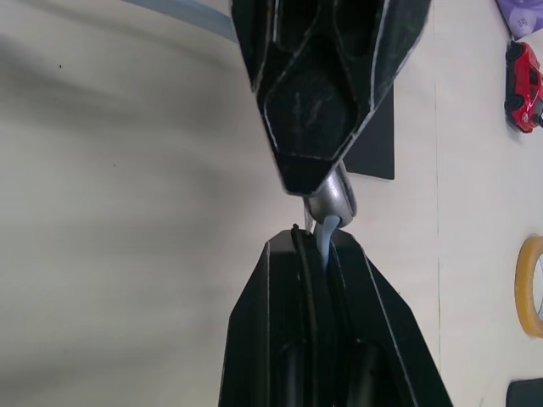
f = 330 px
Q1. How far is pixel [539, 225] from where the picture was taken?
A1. 40.3 cm

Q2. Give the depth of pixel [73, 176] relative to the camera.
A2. 11.5 cm

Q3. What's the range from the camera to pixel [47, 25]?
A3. 11.2 cm

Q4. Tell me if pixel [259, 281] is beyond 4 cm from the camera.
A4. yes

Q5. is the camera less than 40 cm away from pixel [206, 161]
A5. yes

